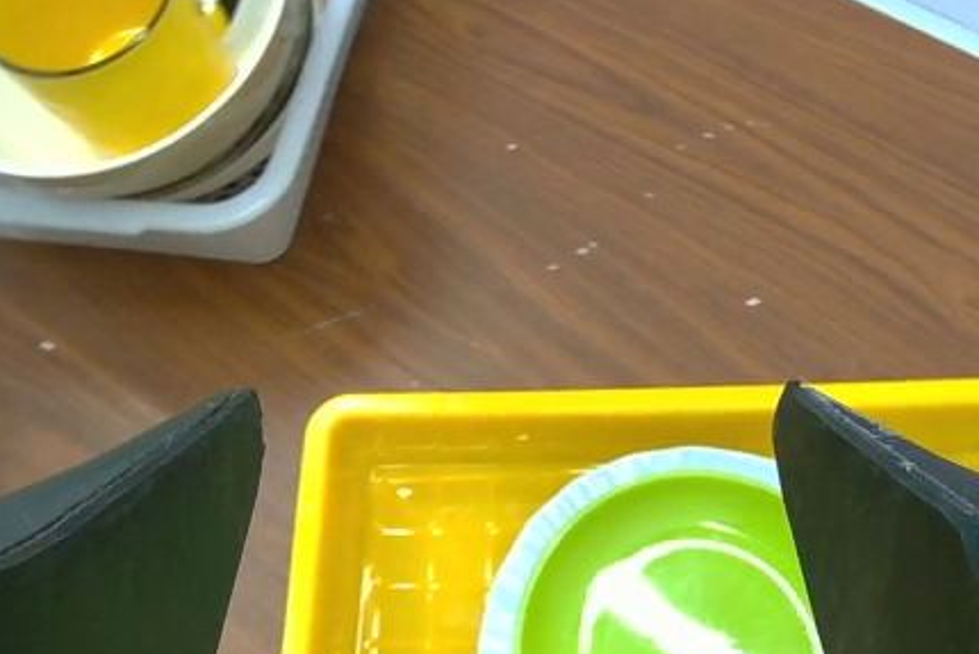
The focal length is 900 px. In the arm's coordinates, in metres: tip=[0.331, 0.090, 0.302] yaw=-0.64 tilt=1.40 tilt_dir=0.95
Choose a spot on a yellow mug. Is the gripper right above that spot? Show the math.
Yellow mug: pixel (83, 5)
Spot straight below the gripper: (560, 646)
Gap right in the image ≈ -0.218 m
Gap up in the image ≈ 0.270 m
Image right, in the arm's axes = (cos(yaw), sin(yaw)) = (cos(-0.64), sin(-0.64)) = (0.802, -0.597)
Image up, in the arm's axes = (-sin(yaw), cos(yaw)) = (0.597, 0.802)
Move = gap right × image right + gap up × image up = -0.218 × (0.802, -0.597) + 0.270 × (0.597, 0.802) = (-0.014, 0.347) m
New position = tip + move = (0.331, 0.090) + (-0.014, 0.347) = (0.317, 0.437) m
Distance to move = √((-0.014)² + 0.347²) = 0.347 m
Lined up (within 0.02 m)? 0.347 ≥ 0.02, so no
